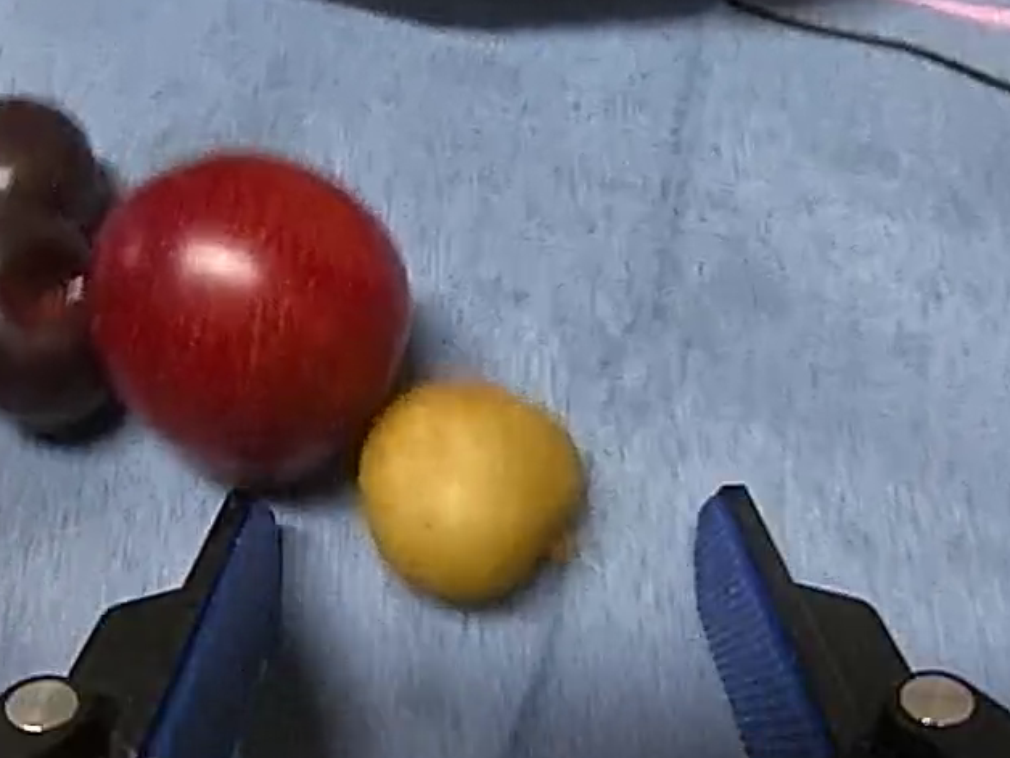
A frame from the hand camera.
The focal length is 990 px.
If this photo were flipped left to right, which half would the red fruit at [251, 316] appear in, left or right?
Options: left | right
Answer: right
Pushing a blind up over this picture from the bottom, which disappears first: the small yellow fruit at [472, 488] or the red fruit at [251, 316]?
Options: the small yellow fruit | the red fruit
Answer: the small yellow fruit
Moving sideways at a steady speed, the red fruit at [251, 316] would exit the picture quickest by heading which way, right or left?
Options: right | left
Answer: left
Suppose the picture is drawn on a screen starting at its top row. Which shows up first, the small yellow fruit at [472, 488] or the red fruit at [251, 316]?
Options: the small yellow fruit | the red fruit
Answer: the red fruit
